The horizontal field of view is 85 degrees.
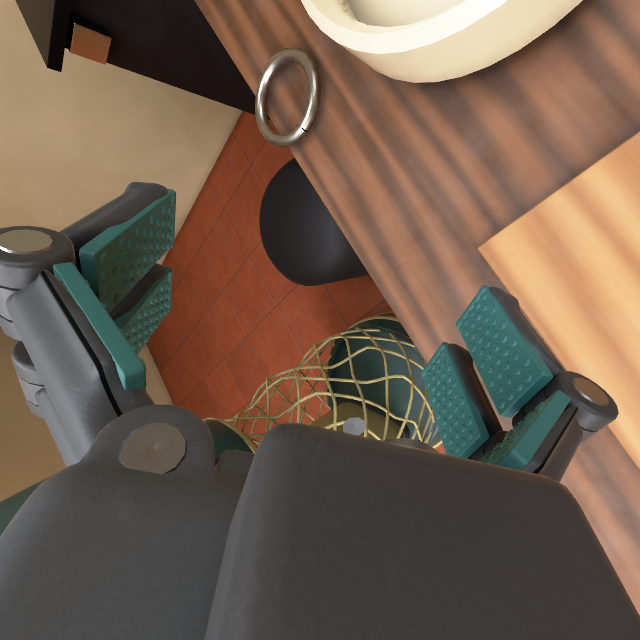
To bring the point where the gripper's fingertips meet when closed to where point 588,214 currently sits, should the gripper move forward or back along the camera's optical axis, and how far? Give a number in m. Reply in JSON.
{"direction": "forward", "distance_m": 0.143}

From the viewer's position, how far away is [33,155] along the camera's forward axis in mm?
1474

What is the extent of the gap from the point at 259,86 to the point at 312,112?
104 mm

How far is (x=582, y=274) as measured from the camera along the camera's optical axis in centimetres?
28.8

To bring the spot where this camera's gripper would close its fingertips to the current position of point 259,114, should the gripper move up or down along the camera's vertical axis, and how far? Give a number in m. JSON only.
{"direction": "up", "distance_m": 0.278}

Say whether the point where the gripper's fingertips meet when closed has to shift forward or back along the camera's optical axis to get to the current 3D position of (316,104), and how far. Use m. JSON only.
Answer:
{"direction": "forward", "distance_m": 0.291}

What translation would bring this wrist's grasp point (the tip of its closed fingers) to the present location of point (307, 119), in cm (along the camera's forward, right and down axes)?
(29.9, -1.6, -24.3)

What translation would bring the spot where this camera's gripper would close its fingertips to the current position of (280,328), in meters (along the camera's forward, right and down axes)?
(1.787, -0.220, 0.056)

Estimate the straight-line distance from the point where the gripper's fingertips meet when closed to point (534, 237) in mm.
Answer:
262

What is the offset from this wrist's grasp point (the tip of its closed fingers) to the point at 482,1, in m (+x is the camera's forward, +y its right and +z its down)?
(0.096, 0.109, -0.205)

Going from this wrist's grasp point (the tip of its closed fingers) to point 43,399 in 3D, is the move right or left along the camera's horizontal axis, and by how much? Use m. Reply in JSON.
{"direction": "left", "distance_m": 0.068}

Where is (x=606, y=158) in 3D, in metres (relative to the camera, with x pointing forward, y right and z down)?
(0.266, 0.221, -0.125)

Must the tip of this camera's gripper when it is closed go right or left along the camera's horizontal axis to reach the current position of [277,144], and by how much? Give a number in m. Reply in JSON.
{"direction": "left", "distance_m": 0.058}

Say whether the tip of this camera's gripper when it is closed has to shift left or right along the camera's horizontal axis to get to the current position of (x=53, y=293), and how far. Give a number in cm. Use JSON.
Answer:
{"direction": "left", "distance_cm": 5.0}

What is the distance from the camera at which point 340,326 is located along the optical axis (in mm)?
1654

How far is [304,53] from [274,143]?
10.8 cm

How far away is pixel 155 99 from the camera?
152.9 centimetres

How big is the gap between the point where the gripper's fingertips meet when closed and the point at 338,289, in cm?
149.5

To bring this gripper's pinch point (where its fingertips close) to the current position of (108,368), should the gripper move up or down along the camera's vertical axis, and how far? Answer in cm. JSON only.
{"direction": "down", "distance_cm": 1.7}

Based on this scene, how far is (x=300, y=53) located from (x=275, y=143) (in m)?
0.105
